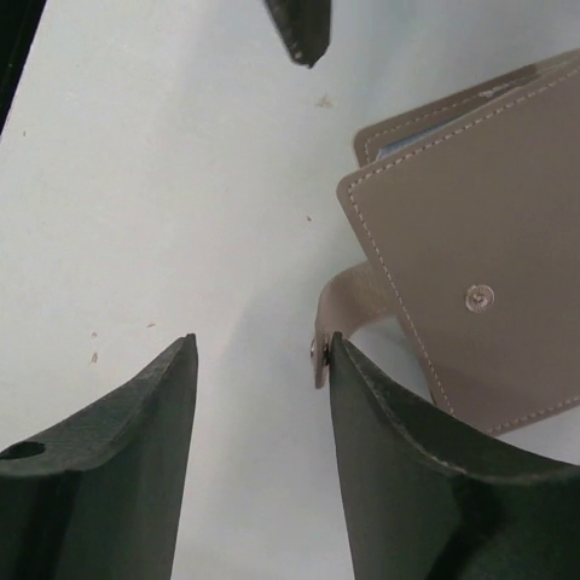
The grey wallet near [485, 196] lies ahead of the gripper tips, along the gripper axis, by 0.033 m.
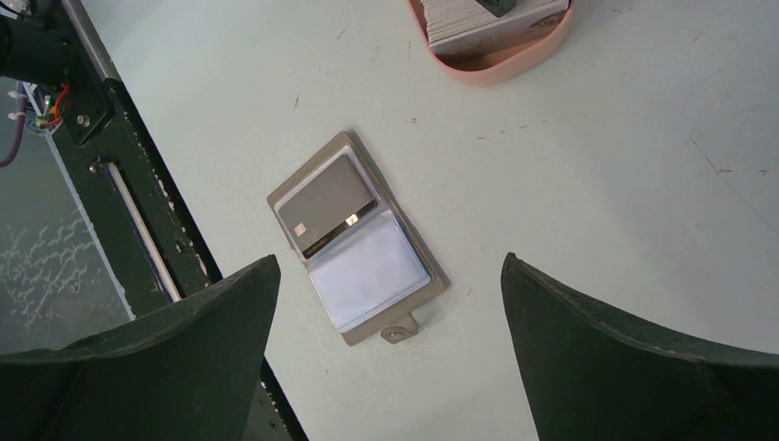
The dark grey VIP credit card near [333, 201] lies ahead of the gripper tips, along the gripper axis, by 0.144 m.
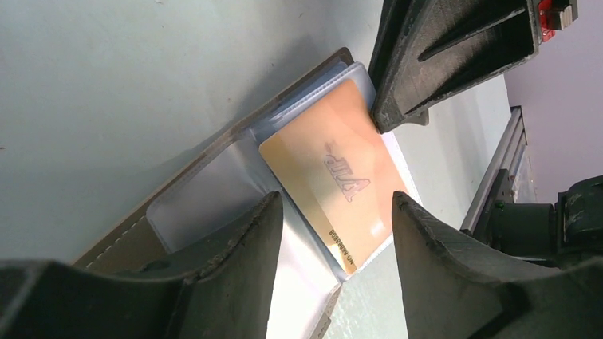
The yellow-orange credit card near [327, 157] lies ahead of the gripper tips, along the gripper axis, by 0.021 m.
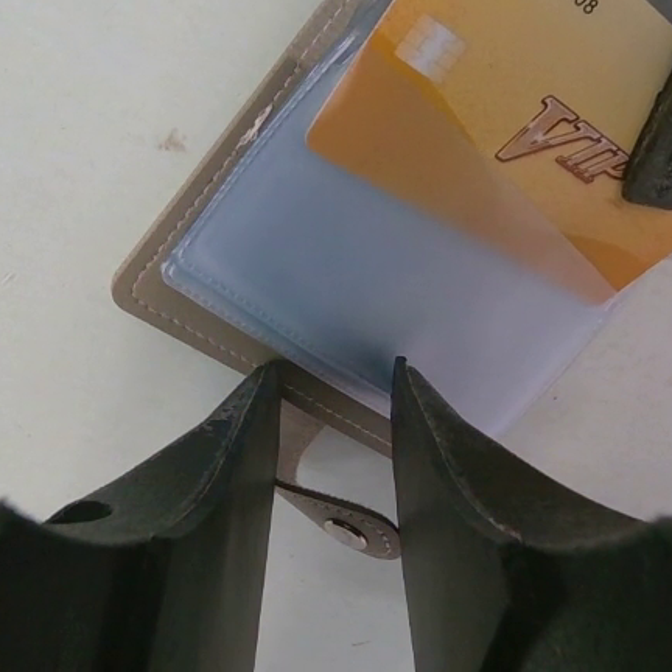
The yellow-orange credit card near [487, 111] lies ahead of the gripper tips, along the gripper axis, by 0.019 m.
